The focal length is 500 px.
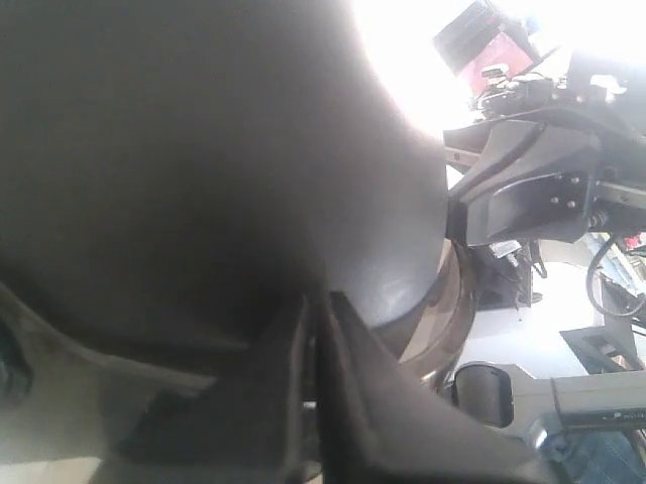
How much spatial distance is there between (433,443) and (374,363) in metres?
0.026

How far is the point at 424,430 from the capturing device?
6.3cm

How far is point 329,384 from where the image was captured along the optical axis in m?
0.087

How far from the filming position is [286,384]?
7.6cm

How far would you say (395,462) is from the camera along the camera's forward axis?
0.053 m

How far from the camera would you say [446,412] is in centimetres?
6.9

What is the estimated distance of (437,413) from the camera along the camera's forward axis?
6.9cm

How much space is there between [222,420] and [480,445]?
0.104ft

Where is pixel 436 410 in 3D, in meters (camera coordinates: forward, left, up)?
(0.069, -0.016, -0.027)

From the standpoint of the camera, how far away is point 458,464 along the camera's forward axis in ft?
0.174

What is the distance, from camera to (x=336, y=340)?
0.093m

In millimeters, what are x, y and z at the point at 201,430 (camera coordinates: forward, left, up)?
(61, 15, -26)

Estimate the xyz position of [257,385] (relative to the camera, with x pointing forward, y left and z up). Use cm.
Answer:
(7.6, 1.0, -2.5)

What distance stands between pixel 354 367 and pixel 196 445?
0.033m

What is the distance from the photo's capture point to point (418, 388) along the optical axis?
3.02 inches
